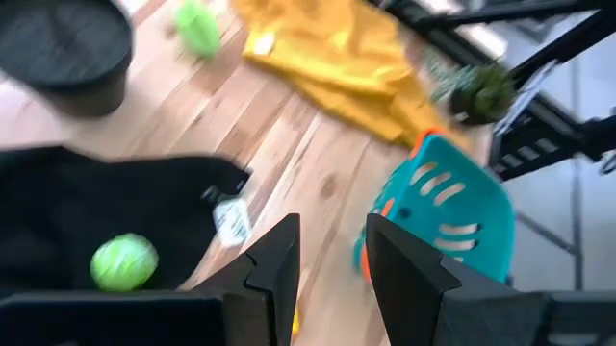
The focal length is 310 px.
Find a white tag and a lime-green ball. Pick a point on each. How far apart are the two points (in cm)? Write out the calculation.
White tag: pixel (232, 221), depth ≈ 36.7 cm
Lime-green ball: pixel (125, 259), depth ≈ 28.0 cm
Gap across the image ≈ 7.9 cm
Depth gap = 36.7 - 28.0 = 8.7 cm
Total distance = √(gap across the image² + depth gap²) = √(7.9² + 8.7²) = 11.8 cm
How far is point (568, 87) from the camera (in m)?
2.428
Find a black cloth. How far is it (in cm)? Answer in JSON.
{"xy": [78, 200], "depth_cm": 30.7}
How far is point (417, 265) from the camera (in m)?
0.069
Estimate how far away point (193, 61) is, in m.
0.427
